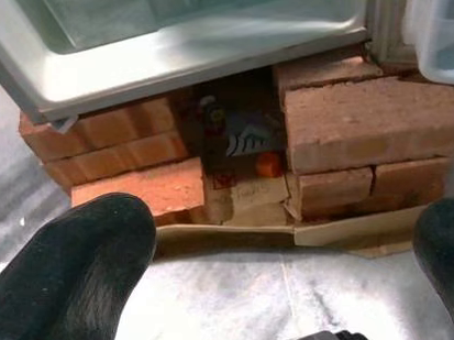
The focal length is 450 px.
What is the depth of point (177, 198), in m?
0.67
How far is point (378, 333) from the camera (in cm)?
59.7
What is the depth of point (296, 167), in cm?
56.8
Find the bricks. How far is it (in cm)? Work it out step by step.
Location: (373, 125)
Edges: (370, 79), (380, 164)
Size in pixels = √((380 − 370)² + (164 − 79)²) = 86 px
Actual size ≈ 10.8 cm
Depth = focal length × actual size ÷ size in pixels = 450 × 10.8 ÷ 86 = 56.5 cm
